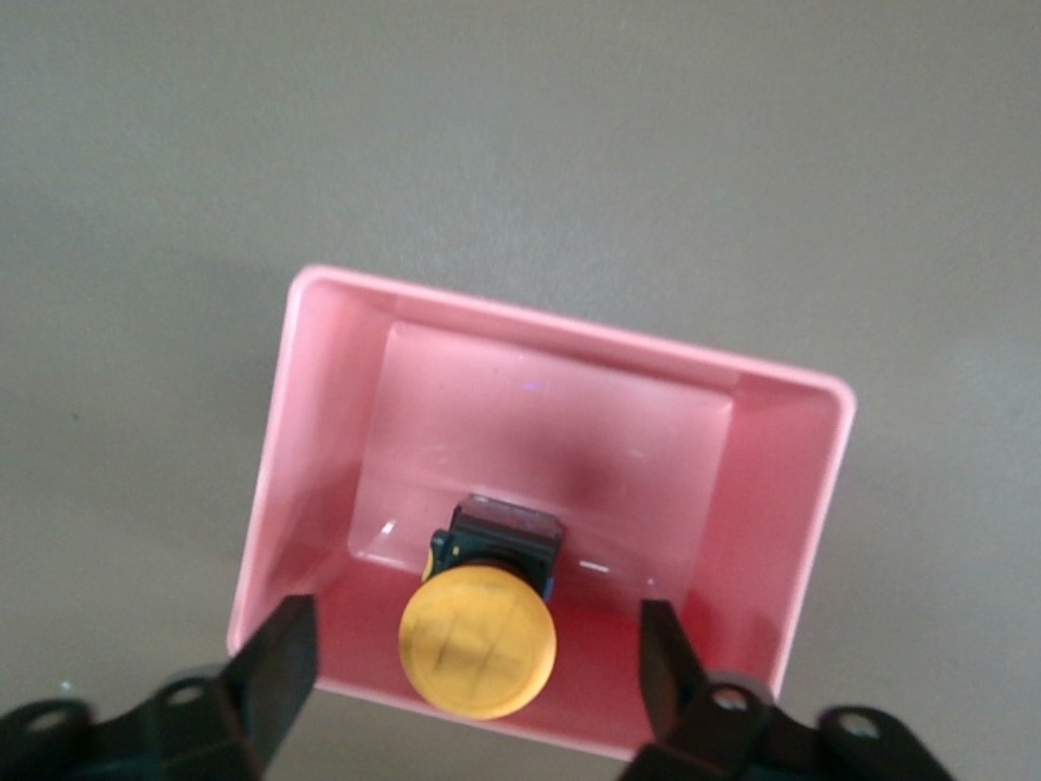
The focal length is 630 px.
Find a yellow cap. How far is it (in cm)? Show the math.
Pixel: (475, 635)
Edge pixels: (399, 641), (555, 641)
Span in pixels = 555 - 399 = 156 px
Actual span ≈ 3.8 cm
Depth = focal length · actual span / span in pixels = 630 · 3.8 / 156 = 15.3 cm
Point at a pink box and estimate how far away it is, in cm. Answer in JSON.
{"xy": [685, 462], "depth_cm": 22.6}
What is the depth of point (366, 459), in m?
0.231
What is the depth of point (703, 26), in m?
0.215
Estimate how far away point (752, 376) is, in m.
0.171
